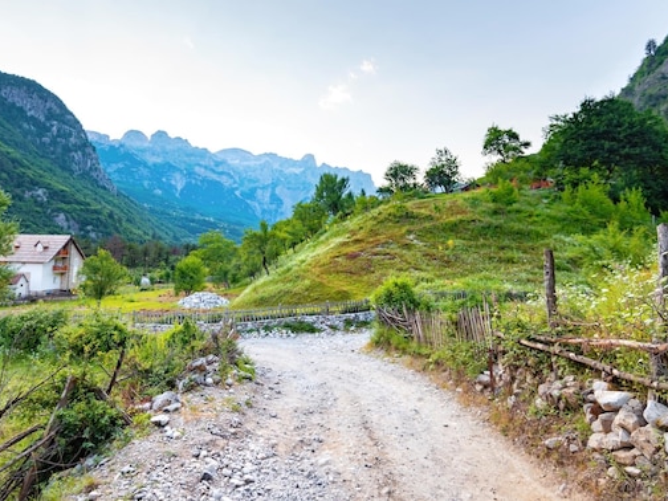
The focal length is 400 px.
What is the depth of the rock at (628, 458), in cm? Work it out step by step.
Edge pixels: (612, 458), (641, 456)
Actual size ≈ 31.9 cm
Size in the image = √((641 − 612)² + (458 − 456)²) = 29 px
Depth = focal length × actual size / size in the image = 400 × 31.9 / 29 = 440.0 cm
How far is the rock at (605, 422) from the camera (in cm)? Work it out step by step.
Edge pixels: (590, 424), (613, 423)
Actual size ≈ 27.1 cm
Size in the image = √((613 − 590)² + (424 − 423)²) = 23 px
Depth = focal length × actual size / size in the image = 400 × 27.1 / 23 = 471.3 cm
